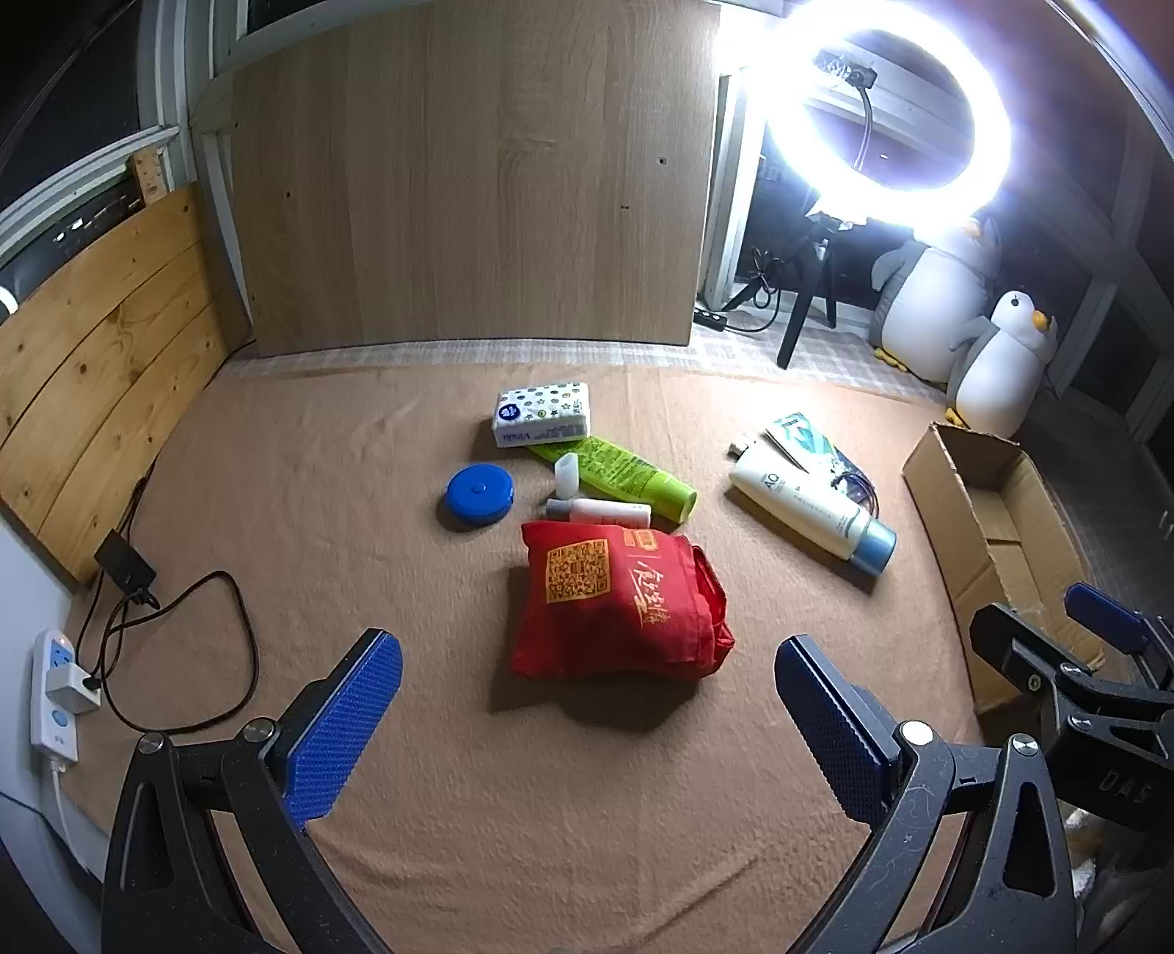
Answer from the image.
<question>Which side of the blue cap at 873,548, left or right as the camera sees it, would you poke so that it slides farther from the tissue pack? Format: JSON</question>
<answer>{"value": "left"}</answer>
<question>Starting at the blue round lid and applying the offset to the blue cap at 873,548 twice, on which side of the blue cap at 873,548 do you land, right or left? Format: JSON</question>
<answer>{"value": "right"}</answer>
